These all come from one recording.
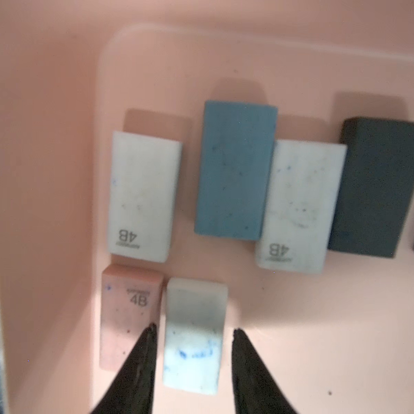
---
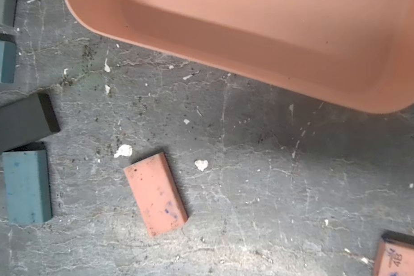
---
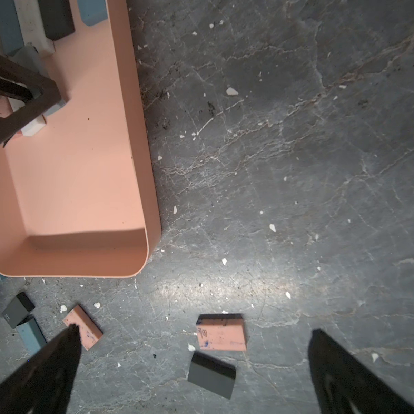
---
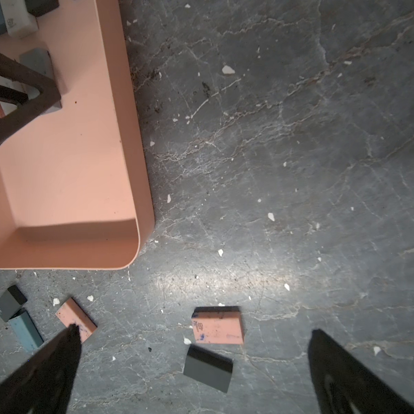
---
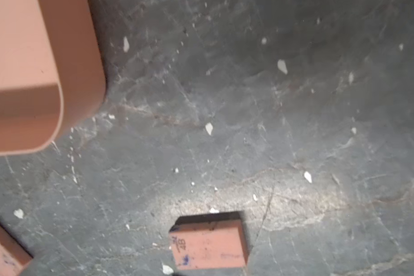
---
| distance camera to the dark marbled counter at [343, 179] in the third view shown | 0.173 m |
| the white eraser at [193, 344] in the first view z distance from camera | 0.098 m |
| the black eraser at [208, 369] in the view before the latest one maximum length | 0.046 m |
